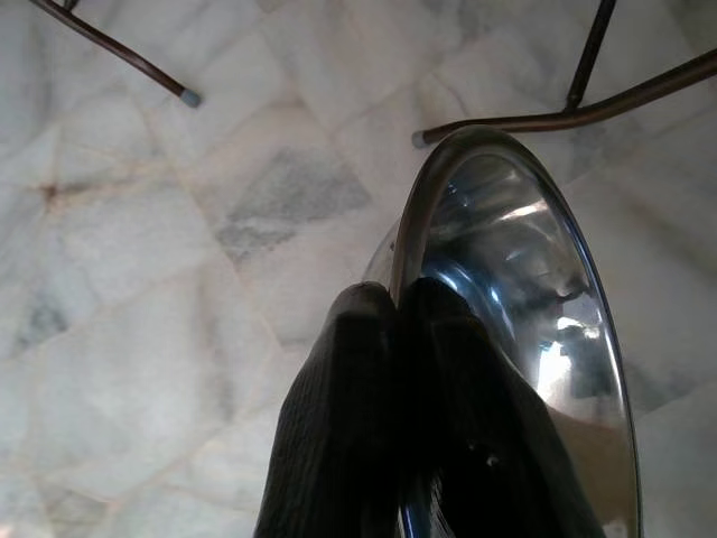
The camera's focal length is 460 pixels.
[request] how far behind the surface at (485, 213), depth-wise, is the surface at (355, 237) in inches?
[reply] Just about 20 inches.
[request] Need depth of the shiny steel bowl at pixel (504, 314) from the camera. In inches, please.
[reply] 8 inches from the camera.
[request] Is the surface at (694, 392) nearer the camera than the surface at (89, 111) is?
[reply] Yes
[request] The surface at (368, 53) — depth in inches?
[reply] 30 inches from the camera.
